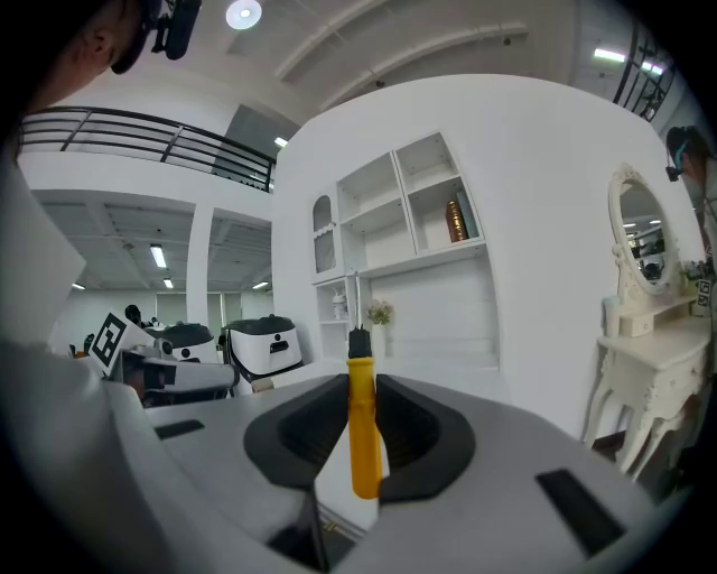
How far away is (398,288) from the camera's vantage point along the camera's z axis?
1.06 meters

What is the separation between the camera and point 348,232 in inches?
41.62

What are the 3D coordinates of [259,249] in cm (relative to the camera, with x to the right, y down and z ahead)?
(-217.0, -87.8, 319.5)

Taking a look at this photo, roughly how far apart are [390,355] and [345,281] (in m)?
0.54

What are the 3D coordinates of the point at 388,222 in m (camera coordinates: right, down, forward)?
(0.166, -0.443, 1.043)

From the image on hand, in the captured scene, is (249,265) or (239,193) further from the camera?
(249,265)

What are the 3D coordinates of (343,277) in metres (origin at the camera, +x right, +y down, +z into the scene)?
(-0.111, -0.079, 0.978)

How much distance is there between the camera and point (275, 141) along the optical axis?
7.550ft

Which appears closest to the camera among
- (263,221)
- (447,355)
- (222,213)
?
(447,355)

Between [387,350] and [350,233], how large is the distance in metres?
0.79

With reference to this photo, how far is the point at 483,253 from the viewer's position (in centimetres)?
72.0

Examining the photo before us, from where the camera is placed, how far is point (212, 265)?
3.39 m

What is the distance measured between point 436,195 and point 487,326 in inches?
28.66

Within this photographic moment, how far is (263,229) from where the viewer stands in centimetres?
240.4

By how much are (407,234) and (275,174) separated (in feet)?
8.46

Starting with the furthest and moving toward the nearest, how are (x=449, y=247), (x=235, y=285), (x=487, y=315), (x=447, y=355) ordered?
(x=235, y=285) > (x=447, y=355) > (x=487, y=315) > (x=449, y=247)

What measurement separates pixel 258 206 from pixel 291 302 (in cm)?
150.6

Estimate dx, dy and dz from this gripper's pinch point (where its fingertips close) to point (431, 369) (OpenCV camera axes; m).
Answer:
(0.334, 0.316, 0.620)

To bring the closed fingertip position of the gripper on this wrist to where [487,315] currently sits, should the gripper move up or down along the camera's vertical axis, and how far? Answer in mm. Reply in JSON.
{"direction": "down", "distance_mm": 73}

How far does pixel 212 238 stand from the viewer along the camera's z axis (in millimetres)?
2299

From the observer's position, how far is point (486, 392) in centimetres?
44.2

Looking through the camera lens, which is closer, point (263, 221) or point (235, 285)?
point (263, 221)

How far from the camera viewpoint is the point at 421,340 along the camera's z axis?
0.96m

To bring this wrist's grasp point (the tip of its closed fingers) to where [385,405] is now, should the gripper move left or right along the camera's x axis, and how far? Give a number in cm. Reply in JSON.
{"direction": "right", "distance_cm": 2.2}

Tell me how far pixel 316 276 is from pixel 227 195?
6.181ft

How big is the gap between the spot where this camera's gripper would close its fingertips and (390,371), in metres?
0.78

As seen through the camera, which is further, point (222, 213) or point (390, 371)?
point (222, 213)
